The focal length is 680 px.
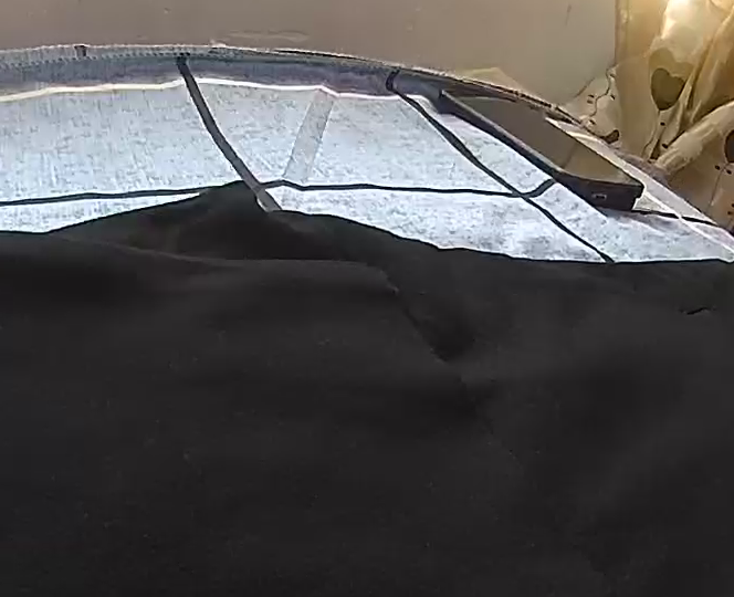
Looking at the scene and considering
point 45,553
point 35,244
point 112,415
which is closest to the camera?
point 45,553

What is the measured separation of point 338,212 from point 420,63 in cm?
51.0

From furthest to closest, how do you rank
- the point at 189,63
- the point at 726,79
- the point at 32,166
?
the point at 726,79 → the point at 189,63 → the point at 32,166

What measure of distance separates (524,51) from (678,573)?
753 mm

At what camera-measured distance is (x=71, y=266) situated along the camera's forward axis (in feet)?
0.654

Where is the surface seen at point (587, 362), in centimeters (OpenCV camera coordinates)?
(7.9, 2.0, 23.6)

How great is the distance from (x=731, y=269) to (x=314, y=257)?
22.2 centimetres

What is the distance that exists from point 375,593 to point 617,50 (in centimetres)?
87.1

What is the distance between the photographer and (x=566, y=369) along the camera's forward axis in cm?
22.9

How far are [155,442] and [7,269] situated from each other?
76 millimetres

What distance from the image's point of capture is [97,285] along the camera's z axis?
0.201m

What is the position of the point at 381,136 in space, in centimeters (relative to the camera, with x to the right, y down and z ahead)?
(1.1, -10.5, 43.2)

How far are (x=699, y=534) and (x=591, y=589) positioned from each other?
51mm

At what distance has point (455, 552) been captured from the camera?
0.153 metres

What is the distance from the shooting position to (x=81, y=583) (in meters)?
0.123

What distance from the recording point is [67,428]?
6.25 inches

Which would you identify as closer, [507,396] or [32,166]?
[507,396]

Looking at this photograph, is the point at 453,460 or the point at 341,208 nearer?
the point at 453,460

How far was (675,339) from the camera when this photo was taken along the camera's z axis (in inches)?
10.38

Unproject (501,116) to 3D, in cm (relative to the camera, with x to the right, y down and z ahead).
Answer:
(10.2, -14.0, 49.9)

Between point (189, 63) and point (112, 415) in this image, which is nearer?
point (112, 415)

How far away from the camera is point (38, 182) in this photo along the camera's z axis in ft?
0.968

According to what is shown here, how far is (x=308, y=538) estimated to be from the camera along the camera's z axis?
14.9cm
